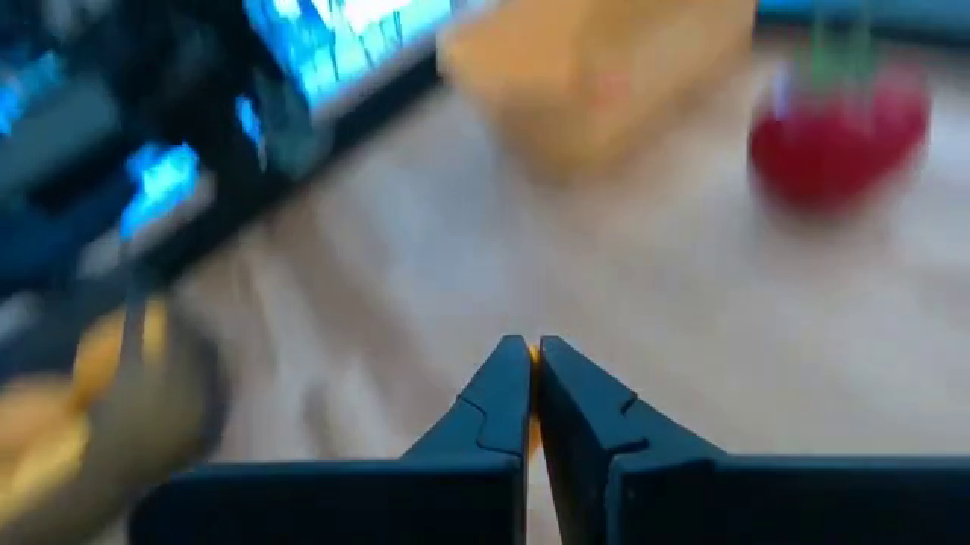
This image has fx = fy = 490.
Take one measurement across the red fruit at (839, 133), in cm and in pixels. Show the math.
True size ≈ 5.4 cm
Opposite edges: (837, 88), (844, 207)
Size in the image = sqrt((844 - 837)^2 + (207 - 88)^2) = 119 px
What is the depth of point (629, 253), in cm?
27.5
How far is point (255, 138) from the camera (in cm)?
42.3
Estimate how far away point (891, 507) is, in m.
0.035
